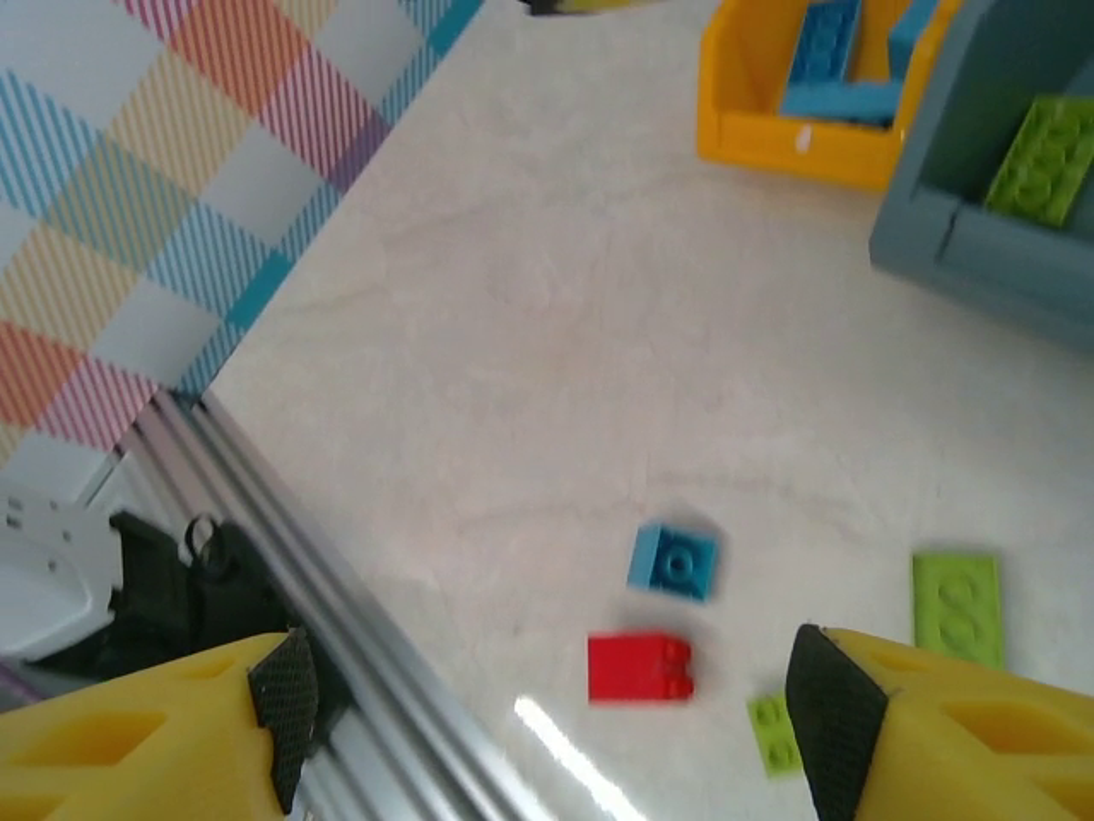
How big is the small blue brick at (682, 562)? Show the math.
Physical size: about 3.9 cm
Edge pixels: (634, 552), (713, 569)
Size in the image = sqrt((713 - 634)^2 + (569 - 552)^2) = 81 px
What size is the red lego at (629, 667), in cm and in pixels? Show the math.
Physical size: about 4.6 cm
Edge pixels: (588, 667), (686, 667)
Size in the image = 686 - 588 = 98 px
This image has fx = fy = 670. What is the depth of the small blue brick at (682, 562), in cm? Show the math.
Distance from the camera = focal length * physical size / size in the image = 670 * 3.9 / 81 = 32.3 cm
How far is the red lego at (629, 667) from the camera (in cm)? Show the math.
Distance from the camera = focal length * physical size / size in the image = 670 * 4.6 / 98 = 31.4 cm
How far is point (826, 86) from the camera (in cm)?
36.3
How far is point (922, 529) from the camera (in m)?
0.299
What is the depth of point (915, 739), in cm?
6.3
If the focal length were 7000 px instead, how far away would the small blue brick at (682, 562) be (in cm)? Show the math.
Distance from the camera = focal length * physical size / size in the image = 7000 * 3.9 / 81 = 337.0 cm
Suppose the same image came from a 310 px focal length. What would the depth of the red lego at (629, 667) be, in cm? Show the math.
Distance from the camera = focal length * physical size / size in the image = 310 * 4.6 / 98 = 14.6 cm
